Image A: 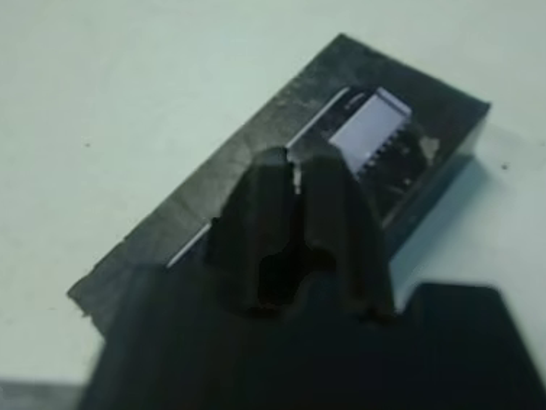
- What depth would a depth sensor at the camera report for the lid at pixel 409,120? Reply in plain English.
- Measured from the camera, the lid at pixel 409,120 is 10.8 centimeters away.
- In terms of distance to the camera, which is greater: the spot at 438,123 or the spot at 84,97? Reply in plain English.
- For the spot at 438,123 versus the spot at 84,97, the deeper object is the spot at 84,97.
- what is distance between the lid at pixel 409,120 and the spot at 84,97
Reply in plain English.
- The spot at 84,97 lies at a distance from the lid at pixel 409,120 of about 12.7 centimeters.
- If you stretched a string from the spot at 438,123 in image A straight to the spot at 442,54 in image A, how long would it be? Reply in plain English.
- As the crow flies, the spot at 438,123 in image A to the spot at 442,54 in image A is 5.3 centimeters.
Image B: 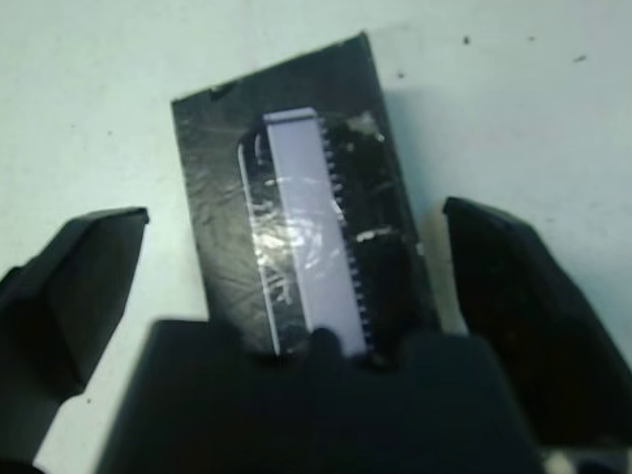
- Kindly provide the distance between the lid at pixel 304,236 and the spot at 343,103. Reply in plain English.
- The real-world distance between the lid at pixel 304,236 and the spot at 343,103 is approximately 2.9 centimeters.
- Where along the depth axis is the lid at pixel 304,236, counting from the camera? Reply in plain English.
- The estimated depth of the lid at pixel 304,236 from the camera is 8.2 centimeters.
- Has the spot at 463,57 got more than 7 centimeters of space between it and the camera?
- yes
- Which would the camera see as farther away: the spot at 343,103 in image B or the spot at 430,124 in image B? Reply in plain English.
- Of the spot at 343,103 in image B and the spot at 430,124 in image B, the one farther from the camera is the spot at 430,124 in image B.
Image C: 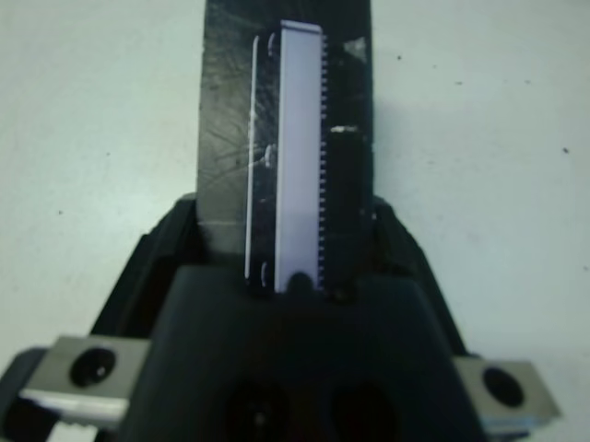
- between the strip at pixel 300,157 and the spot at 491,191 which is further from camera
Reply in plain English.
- Given the strip at pixel 300,157 and the spot at 491,191, the farther one from the lens is the spot at 491,191.
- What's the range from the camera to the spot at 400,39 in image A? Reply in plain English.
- Relative to the camera, the spot at 400,39 in image A sits at a depth of 15.2 centimeters.
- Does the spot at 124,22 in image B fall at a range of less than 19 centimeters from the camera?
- yes
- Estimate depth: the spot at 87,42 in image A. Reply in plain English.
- The spot at 87,42 in image A lies at roughly 18.6 centimeters from the camera.
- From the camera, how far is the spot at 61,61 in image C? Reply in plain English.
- As far as I can tell, the spot at 61,61 in image C is 12.5 centimeters from the camera.
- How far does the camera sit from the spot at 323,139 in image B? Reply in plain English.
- The depth of the spot at 323,139 in image B is 8.4 centimeters.
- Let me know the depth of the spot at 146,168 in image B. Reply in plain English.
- The spot at 146,168 in image B sits 11.1 centimeters from the camera.
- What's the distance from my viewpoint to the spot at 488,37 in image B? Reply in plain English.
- Seen from the camera, the spot at 488,37 in image B lies at a depth of 10.4 centimeters.
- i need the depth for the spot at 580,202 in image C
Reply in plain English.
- The spot at 580,202 in image C lies at roughly 11.4 centimeters from the camera.
